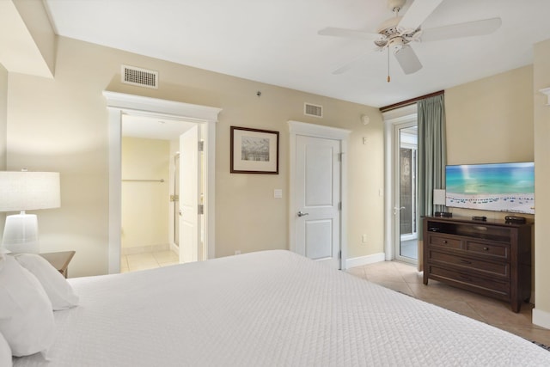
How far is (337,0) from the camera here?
1889 mm

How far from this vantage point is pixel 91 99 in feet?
8.03

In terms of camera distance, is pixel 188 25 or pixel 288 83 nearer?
pixel 188 25

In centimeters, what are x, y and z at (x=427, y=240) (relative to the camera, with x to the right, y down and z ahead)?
(196, 73, 345)

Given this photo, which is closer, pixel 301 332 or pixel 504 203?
pixel 301 332

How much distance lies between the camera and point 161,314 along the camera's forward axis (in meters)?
1.21

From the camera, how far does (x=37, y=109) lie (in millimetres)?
2244

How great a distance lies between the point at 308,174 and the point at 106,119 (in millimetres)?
2449

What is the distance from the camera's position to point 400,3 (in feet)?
5.97

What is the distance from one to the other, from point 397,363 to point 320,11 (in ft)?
7.21

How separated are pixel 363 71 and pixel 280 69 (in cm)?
96

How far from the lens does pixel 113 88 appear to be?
100 inches

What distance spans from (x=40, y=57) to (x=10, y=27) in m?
0.39

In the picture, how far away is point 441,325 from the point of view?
1.10m

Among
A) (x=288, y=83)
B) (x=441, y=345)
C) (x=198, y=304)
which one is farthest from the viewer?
(x=288, y=83)

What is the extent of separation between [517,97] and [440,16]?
1.73m

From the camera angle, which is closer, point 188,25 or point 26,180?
point 26,180

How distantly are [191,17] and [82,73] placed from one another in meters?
1.17

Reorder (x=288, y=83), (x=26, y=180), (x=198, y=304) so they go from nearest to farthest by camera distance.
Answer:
(x=198, y=304), (x=26, y=180), (x=288, y=83)

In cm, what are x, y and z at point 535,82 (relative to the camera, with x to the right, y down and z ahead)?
(241, -94, 248)

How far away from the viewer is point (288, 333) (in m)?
1.05

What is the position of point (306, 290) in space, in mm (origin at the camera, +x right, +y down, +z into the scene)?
(174, 591, 1488)

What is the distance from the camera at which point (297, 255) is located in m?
2.19
